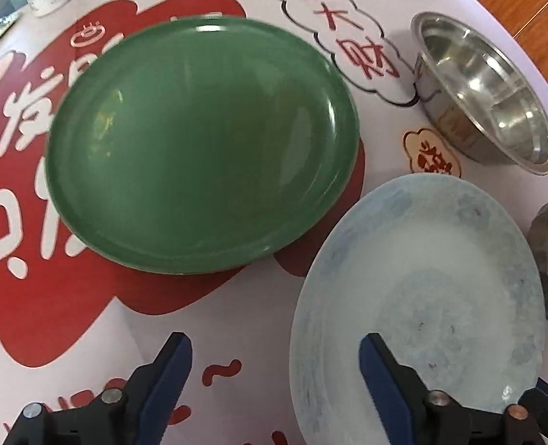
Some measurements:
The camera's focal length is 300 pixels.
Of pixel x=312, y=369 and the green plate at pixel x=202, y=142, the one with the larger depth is the green plate at pixel x=202, y=142.
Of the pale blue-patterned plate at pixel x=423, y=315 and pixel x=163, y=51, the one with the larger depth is pixel x=163, y=51.
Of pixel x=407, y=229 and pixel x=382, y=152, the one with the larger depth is pixel x=382, y=152.
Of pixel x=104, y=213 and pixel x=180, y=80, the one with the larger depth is pixel x=180, y=80.
